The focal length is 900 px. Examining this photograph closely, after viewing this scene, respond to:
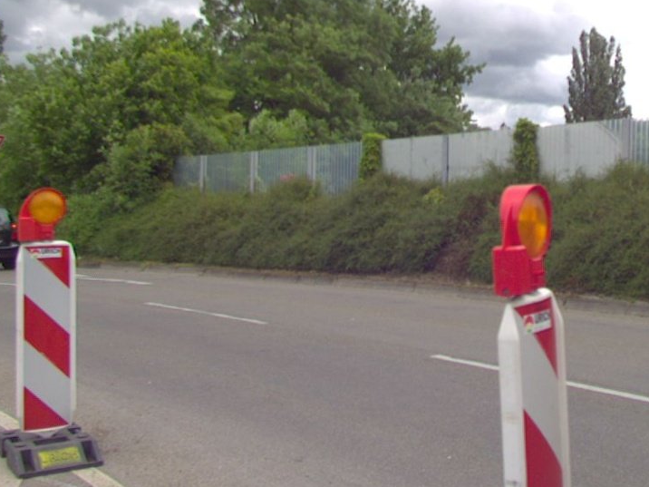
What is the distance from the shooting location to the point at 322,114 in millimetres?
30818

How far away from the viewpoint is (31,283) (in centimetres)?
1484

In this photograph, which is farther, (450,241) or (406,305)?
(450,241)

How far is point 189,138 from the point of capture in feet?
80.0

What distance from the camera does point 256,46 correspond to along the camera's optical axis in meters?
31.4

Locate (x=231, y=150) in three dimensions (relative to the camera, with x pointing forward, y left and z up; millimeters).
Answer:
(25551, 2550, 2531)

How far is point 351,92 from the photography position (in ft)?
105

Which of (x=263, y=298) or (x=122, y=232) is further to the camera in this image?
(x=122, y=232)

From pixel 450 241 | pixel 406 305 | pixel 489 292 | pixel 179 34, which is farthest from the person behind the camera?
pixel 179 34

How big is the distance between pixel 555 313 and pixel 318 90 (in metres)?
23.7

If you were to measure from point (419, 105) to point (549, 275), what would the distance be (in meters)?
22.4

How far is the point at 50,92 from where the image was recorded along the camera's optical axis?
2652 centimetres

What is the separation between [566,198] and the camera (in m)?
13.5

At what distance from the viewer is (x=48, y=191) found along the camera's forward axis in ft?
99.9

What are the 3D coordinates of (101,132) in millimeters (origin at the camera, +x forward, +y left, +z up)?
(27142, 6425, 3165)

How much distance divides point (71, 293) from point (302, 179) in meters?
7.28

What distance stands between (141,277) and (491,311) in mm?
7633

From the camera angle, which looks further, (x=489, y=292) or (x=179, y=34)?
(x=179, y=34)

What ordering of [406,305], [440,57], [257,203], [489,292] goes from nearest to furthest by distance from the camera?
1. [406,305]
2. [489,292]
3. [257,203]
4. [440,57]

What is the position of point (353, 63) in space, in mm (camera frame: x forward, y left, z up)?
(33154, -1039, 6462)

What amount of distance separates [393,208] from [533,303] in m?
5.24

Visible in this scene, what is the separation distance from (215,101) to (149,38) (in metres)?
2.84

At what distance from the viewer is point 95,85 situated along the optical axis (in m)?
27.9
